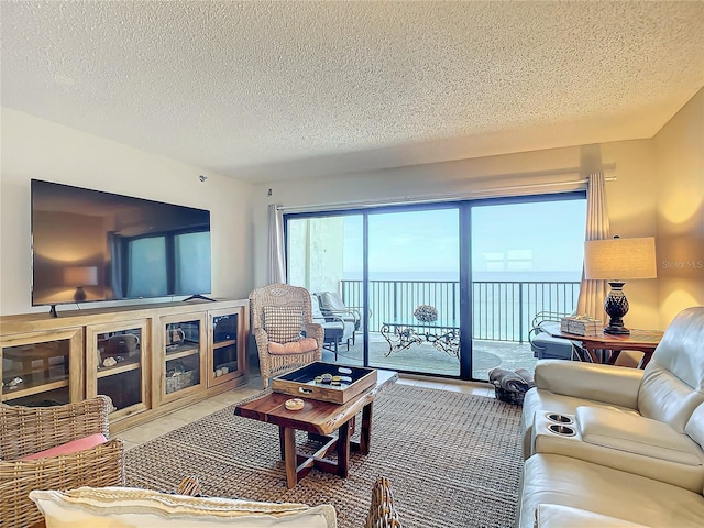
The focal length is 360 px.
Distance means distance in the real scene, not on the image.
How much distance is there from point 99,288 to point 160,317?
50cm

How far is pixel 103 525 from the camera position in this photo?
0.57 metres

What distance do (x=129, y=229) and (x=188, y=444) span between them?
1845 millimetres

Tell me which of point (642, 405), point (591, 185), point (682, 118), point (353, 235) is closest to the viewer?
point (642, 405)

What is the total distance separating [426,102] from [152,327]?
2.79m

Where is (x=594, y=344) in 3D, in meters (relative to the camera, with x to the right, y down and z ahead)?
(1.81, 0.60, 2.69)

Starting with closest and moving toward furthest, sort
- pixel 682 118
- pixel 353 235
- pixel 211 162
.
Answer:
pixel 682 118 < pixel 211 162 < pixel 353 235

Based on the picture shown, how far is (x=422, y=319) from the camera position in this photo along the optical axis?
14.6ft

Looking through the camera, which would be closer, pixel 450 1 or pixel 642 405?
pixel 450 1

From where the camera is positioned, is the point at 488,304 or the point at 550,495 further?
the point at 488,304

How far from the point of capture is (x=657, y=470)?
1.30 m

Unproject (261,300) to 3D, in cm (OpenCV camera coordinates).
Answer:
(-101, 41, 402)

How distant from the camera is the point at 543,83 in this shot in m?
2.24

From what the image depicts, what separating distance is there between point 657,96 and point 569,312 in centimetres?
262

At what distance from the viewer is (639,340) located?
104 inches

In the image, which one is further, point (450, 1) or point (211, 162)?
point (211, 162)

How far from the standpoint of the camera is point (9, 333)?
2.16 m

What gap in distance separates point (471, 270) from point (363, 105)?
2.18 metres

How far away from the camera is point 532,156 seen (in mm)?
3572

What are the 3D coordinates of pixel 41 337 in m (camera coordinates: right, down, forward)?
(-1.99, 0.47, 2.31)

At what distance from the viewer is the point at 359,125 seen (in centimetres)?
296

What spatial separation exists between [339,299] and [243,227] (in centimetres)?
164

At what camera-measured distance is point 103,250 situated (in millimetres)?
2914
